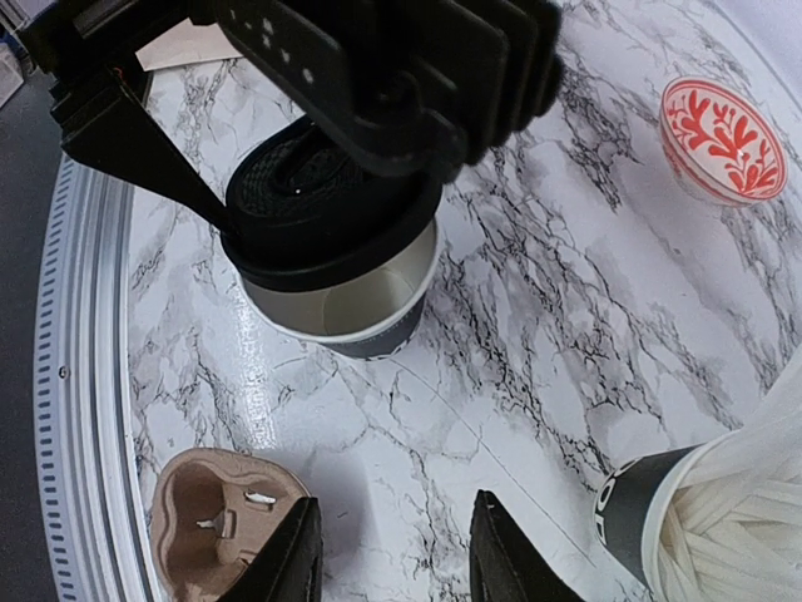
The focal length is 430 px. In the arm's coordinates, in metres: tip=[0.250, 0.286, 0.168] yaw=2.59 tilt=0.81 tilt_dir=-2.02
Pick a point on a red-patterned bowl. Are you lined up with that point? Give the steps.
Red-patterned bowl: pixel (724, 153)
Where the gripper would land if it went straight down: (420, 477)
Gap right in the image ≈ 0.264 m
Gap up in the image ≈ 0.219 m
Image right, in the arm's axes = (cos(yaw), sin(yaw)) = (cos(2.59), sin(2.59)) = (-0.852, 0.524)
Image up, in the arm's axes = (-sin(yaw), cos(yaw)) = (-0.524, -0.852)
Move = gap right · image right + gap up · image up = 0.264 · (-0.852, 0.524) + 0.219 · (-0.524, -0.852) = (-0.340, -0.048) m
Target = tip + move = (0.250, 0.286) + (-0.340, -0.048) = (-0.090, 0.238) m
Length of the move = √((-0.340)² + (-0.048)²) = 0.343 m
Lined up (within 0.02 m)? 0.343 ≥ 0.02, so no
